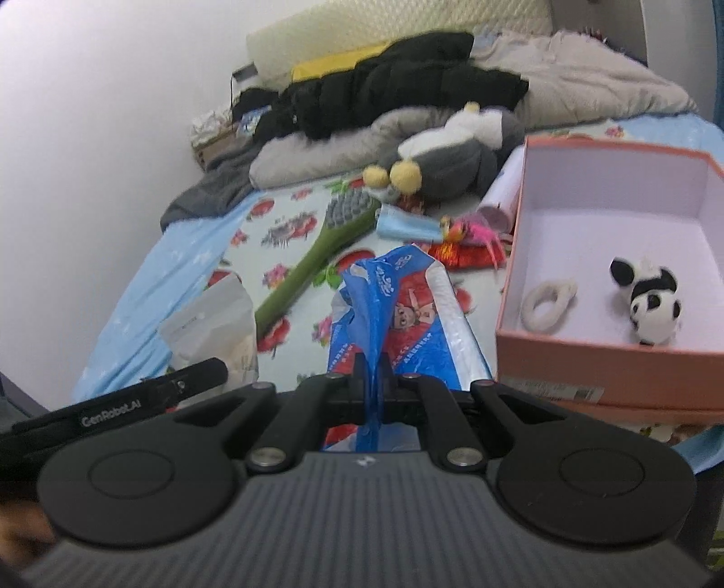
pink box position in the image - 606,366
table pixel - no table visible
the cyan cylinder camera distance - not in this picture
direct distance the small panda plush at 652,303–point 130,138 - 1.996 m
